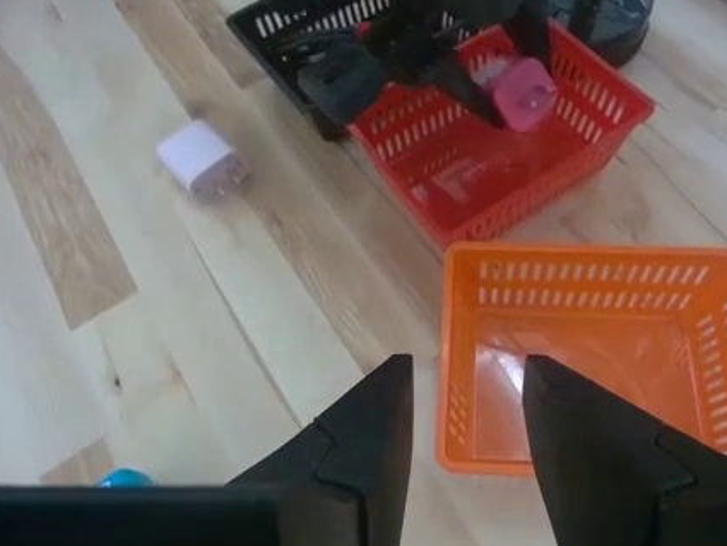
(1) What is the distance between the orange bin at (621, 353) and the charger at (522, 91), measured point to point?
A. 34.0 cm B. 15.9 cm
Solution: B
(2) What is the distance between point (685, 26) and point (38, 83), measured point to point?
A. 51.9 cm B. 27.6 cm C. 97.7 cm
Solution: A
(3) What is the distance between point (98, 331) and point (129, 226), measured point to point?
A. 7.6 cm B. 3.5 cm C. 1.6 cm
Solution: A
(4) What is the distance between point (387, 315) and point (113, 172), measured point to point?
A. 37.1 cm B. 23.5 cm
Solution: B
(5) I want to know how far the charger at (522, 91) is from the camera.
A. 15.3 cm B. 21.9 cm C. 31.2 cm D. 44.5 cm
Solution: C
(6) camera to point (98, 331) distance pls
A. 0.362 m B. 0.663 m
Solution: A
